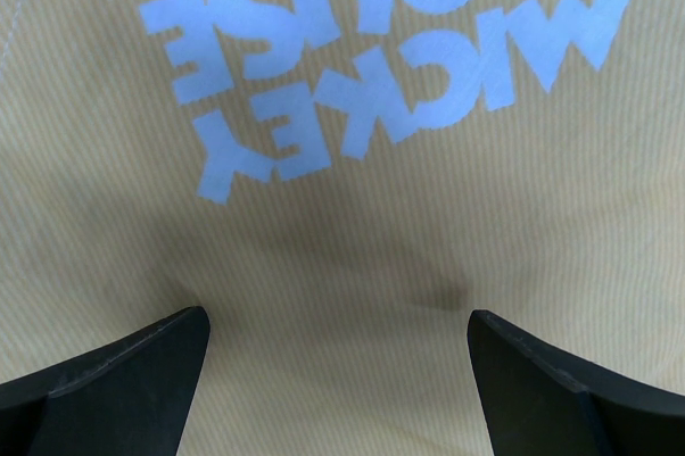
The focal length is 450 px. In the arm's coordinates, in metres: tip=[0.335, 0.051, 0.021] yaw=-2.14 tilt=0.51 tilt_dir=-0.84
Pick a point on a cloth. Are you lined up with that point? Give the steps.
Cloth: at (356, 168)
Going straight down, the gripper lands at: (337, 318)
Offset right in the picture ≈ 0.006 m
Offset up in the picture ≈ 0.050 m
Picture right, in the arm's axes = (cos(yaw), sin(yaw)) = (cos(-2.14), sin(-2.14)) = (-0.539, -0.842)
Picture up, in the arm's axes = (-sin(yaw), cos(yaw)) = (0.842, -0.539)
Move = offset right × picture right + offset up × picture up = 0.006 × (-0.539, -0.842) + 0.050 × (0.842, -0.539) = (0.039, -0.032) m
Goal = tip + move = (0.335, 0.051) + (0.039, -0.032) = (0.374, 0.019) m
Length of the move = √(0.039² + (-0.032)²) = 0.050 m
Lined up (within 0.02 m)? 0.050 ≥ 0.02, so no
